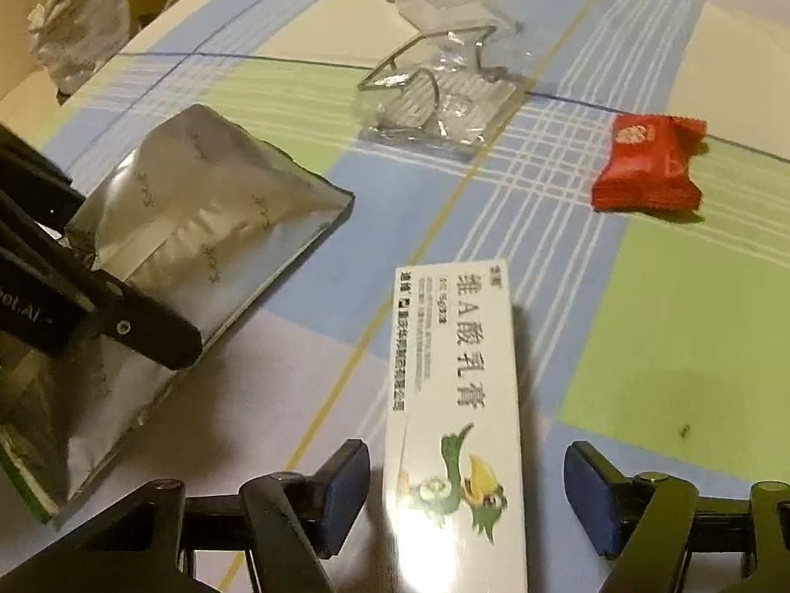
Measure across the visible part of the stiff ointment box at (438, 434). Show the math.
Physical size ~ 3.8 cm
Edge pixels: (385, 437), (521, 430)
Size in the image = sqrt((521 - 385)**2 + (437 - 430)**2) = 136 px
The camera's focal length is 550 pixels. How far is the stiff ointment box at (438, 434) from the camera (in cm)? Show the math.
Distance from the camera = focal length * physical size / size in the image = 550 * 3.8 / 136 = 15.4 cm
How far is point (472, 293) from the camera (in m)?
0.174
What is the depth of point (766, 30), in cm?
30.8
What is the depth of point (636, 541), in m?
0.075
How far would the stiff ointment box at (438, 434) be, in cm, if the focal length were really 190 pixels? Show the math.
Distance from the camera = focal length * physical size / size in the image = 190 * 3.8 / 136 = 5.3 cm
